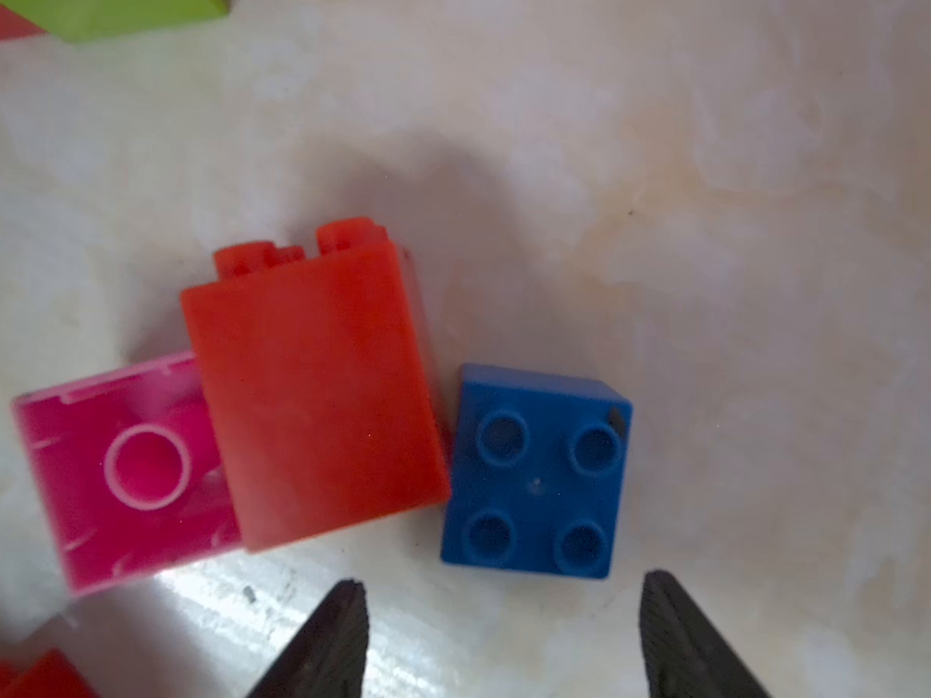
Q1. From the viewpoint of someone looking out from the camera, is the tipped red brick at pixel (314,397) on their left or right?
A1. left

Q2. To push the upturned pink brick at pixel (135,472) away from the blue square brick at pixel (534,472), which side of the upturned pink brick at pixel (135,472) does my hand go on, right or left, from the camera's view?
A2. right

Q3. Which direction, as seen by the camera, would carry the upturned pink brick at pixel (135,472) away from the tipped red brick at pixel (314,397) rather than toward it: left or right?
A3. left

